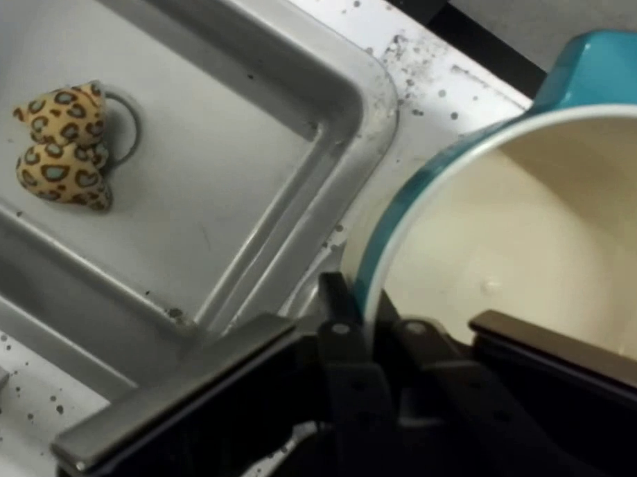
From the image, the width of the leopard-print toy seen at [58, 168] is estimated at 3.0 cm.
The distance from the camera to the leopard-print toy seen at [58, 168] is 26.0 cm.
